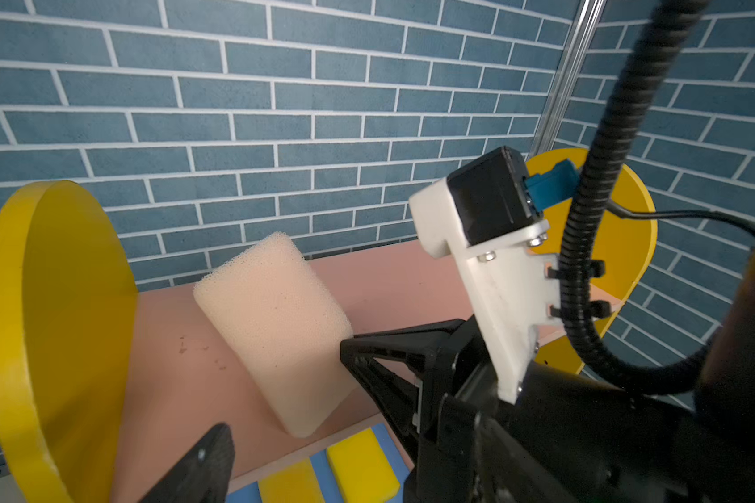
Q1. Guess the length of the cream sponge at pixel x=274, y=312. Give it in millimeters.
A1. 106 millimetres.

